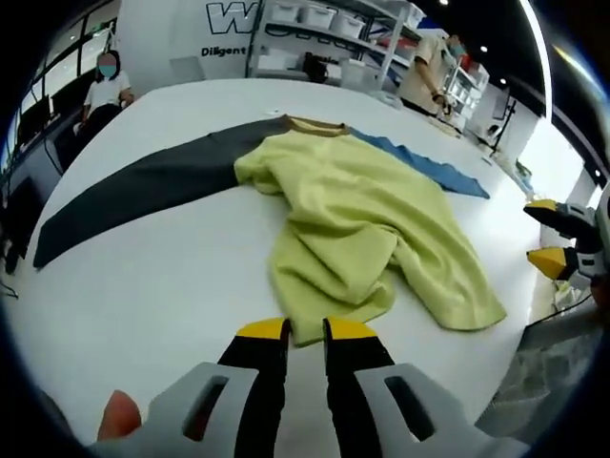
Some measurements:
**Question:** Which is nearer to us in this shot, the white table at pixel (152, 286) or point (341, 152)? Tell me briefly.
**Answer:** Looks like the white table at pixel (152, 286).

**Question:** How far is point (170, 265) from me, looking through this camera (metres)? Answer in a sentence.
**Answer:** The depth is 0.126 metres.

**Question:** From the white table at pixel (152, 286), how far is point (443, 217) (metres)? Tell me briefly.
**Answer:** ~0.338 metres

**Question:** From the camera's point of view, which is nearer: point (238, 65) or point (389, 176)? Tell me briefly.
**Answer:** Should be point (389, 176).

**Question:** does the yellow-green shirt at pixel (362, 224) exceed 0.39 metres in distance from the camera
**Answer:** no

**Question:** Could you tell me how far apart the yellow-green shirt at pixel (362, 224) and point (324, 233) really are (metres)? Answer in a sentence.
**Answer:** It's about 0.035 metres.

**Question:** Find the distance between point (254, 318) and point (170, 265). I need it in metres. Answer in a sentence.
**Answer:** I get 0.077 metres.

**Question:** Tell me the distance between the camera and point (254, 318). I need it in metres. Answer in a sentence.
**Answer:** It's roughly 0.120 metres from the lens.

